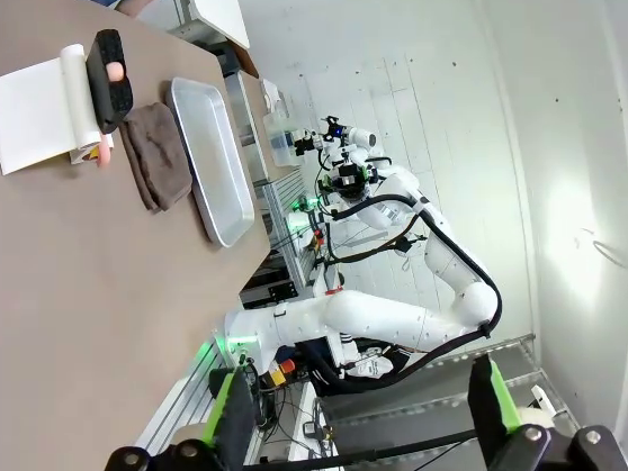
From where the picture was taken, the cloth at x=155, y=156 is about 24.4 in away.
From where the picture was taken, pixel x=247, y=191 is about 40.2 in away.
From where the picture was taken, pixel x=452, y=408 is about 133.5 in away.
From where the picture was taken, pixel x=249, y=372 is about 40.9 in away.
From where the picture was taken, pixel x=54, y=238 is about 15.1 in away.
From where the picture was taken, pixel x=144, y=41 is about 26.0 in away.
